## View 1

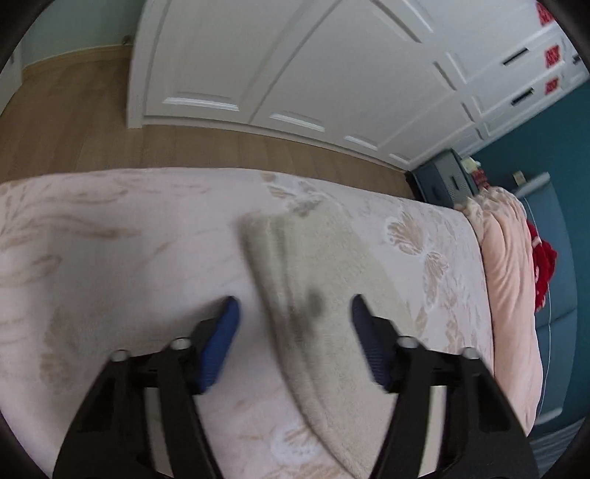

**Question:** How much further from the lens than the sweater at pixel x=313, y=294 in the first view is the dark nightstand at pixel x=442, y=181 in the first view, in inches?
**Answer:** About 42.9 inches.

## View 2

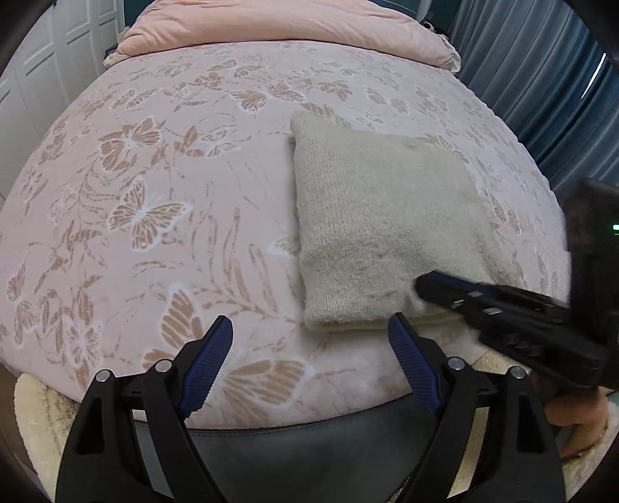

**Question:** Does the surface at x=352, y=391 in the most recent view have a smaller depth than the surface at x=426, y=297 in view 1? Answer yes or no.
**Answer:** Yes.

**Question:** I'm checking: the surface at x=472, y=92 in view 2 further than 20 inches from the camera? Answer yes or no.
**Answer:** Yes.

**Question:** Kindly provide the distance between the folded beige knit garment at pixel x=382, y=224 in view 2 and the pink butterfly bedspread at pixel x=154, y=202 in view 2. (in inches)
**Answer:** About 9.9 inches.

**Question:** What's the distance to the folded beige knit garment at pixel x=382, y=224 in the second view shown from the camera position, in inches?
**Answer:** About 7.2 inches.

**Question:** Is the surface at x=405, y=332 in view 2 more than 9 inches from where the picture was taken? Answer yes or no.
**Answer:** No.

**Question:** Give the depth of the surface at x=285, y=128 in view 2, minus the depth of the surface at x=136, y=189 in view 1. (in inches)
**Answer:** 8.6 inches.

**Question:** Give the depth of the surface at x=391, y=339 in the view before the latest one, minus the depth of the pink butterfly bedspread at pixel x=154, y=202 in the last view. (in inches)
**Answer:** -6.3 inches.

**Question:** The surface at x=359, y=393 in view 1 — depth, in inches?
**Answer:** About 5.6 inches.

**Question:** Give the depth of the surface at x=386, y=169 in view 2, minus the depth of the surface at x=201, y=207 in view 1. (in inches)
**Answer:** 3.6 inches.

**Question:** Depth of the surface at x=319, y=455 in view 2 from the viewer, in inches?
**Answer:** About 6.5 inches.

